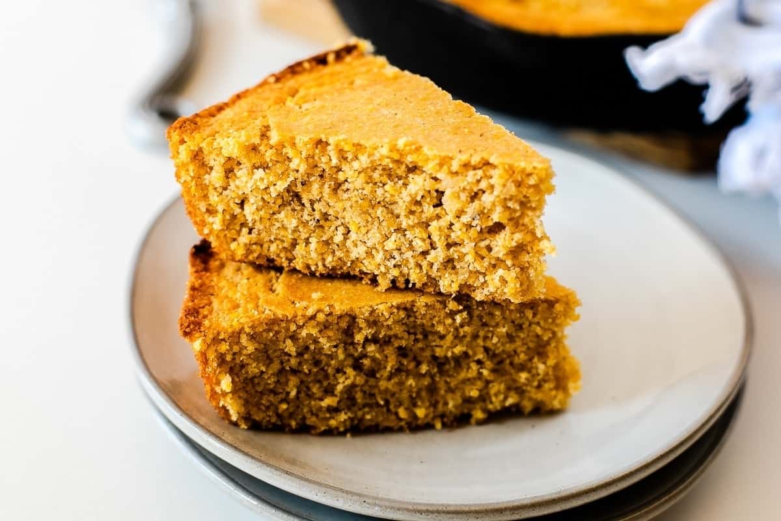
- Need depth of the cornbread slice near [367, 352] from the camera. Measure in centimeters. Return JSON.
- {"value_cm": 32.6}
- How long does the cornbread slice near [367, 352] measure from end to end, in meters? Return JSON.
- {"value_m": 0.105}
